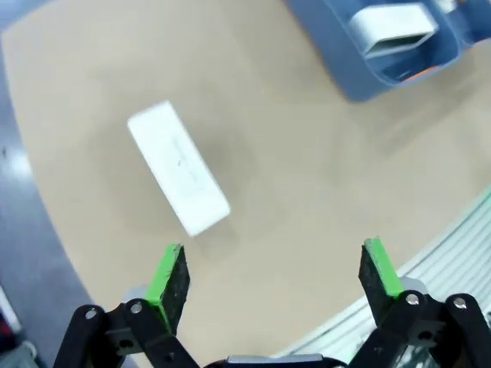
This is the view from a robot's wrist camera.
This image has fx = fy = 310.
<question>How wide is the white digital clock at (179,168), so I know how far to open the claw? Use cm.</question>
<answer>Best guess: 4.8 centimetres.</answer>
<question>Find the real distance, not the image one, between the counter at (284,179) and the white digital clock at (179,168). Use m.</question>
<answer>Estimated: 0.143 metres.</answer>
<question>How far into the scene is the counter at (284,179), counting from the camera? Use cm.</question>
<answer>The counter at (284,179) sits about 38.7 centimetres away.</answer>
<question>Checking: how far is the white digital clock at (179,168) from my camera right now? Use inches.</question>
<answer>Around 11.3 inches.</answer>
